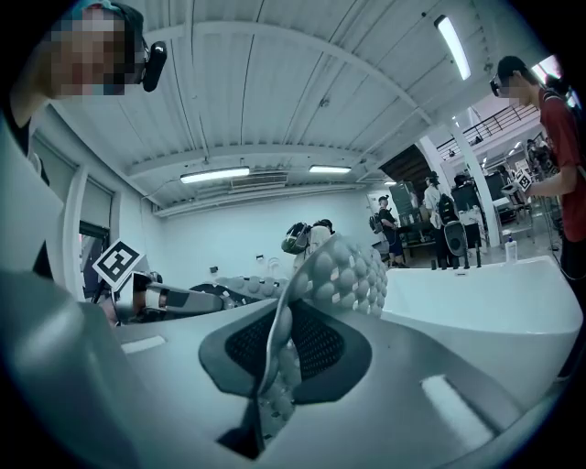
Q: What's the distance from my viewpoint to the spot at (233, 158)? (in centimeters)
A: It's about 222.5 centimeters away.
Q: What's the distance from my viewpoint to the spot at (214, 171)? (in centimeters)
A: It's about 203.5 centimeters away.
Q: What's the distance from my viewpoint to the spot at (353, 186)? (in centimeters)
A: It's about 439.5 centimeters away.
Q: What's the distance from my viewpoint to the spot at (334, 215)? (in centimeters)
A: It's about 428.5 centimeters away.
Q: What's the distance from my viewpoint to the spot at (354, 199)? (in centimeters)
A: It's about 468.0 centimeters away.
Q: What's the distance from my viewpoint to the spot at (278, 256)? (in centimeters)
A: It's about 354.7 centimeters away.
